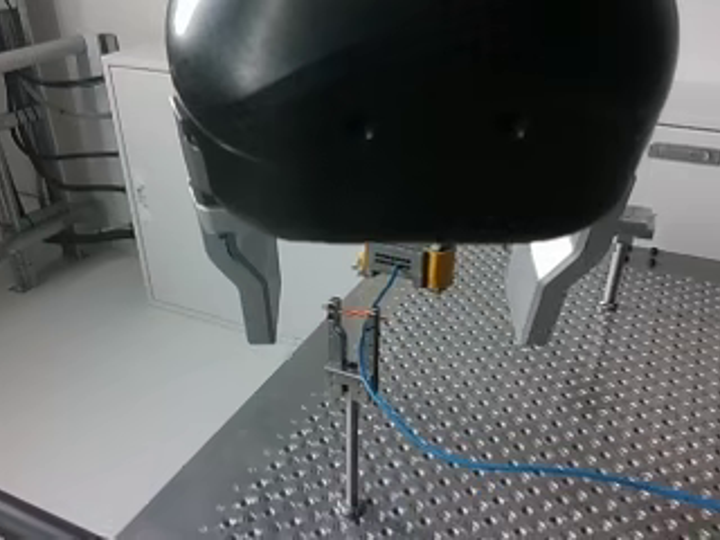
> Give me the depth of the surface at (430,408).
approximately 0.57 meters
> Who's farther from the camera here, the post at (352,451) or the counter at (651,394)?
the counter
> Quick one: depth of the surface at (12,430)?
approximately 1.58 meters
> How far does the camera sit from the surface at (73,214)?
approximately 2.20 meters
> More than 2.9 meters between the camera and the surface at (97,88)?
no
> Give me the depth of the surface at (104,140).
approximately 2.10 meters
